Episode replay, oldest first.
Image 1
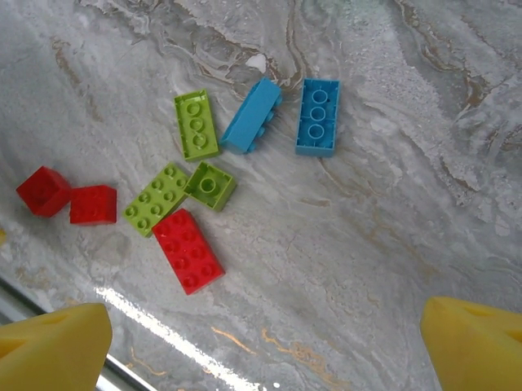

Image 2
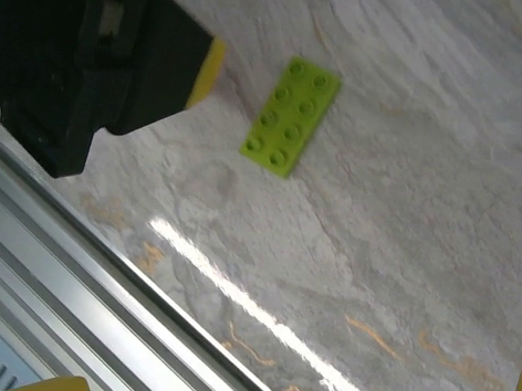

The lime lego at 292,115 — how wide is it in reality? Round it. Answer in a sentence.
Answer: The span of the lime lego at 292,115 from edge to edge is 3 cm.
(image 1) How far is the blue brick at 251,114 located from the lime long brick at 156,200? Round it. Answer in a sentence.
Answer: Taking depth into account, the blue brick at 251,114 and the lime long brick at 156,200 are 11 cm apart.
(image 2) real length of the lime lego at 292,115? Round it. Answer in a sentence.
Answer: From one end to the other, the lime lego at 292,115 is roughly 6 cm.
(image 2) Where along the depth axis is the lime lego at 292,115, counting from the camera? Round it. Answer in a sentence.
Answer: The lime lego at 292,115 appears at a camera distance of 24 cm.
